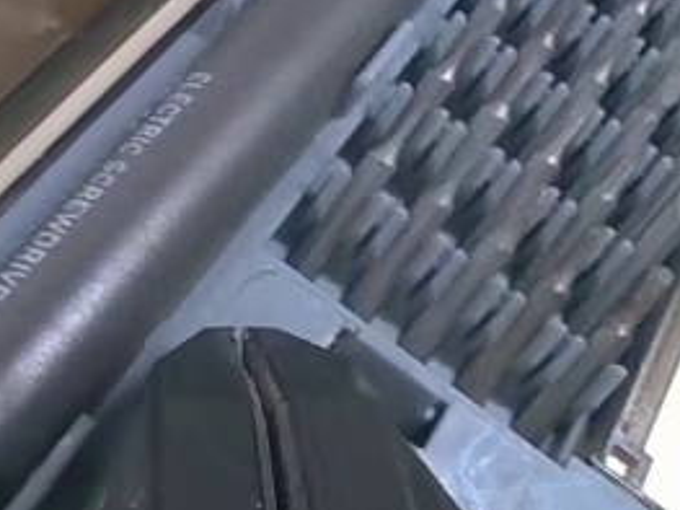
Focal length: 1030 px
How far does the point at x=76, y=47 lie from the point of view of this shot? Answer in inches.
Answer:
4.9 in
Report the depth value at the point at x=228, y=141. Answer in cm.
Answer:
12.5 cm
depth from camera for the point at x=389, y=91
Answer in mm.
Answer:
149 mm
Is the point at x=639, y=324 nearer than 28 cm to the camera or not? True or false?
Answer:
true
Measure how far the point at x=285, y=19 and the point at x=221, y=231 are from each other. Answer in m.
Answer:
0.031 m
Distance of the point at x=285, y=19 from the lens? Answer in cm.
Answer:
13.7 cm
